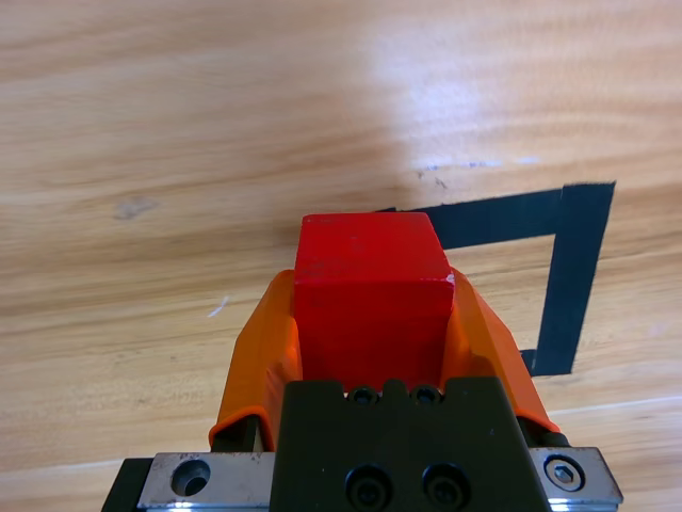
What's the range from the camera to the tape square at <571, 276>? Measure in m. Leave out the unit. 0.177
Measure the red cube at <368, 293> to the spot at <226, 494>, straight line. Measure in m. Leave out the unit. 0.055
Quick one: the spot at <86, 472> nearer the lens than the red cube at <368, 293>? no
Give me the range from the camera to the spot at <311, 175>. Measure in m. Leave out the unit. 0.151
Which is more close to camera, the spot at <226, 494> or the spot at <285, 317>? spot at <226, 494>
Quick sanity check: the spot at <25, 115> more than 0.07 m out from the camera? yes
